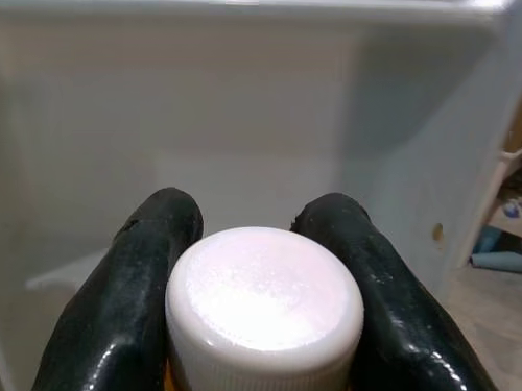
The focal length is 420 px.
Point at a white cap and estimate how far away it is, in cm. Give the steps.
Pixel: (265, 310)
Edges: (170, 335), (359, 335)
Size in the image = 359 − 170 = 189 px
Real size ≈ 2.6 cm
Depth = focal length × real size / size in the image = 420 × 2.6 / 189 = 5.8 cm
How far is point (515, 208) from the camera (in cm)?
127.7
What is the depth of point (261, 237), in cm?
7.0
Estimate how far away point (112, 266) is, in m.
0.066
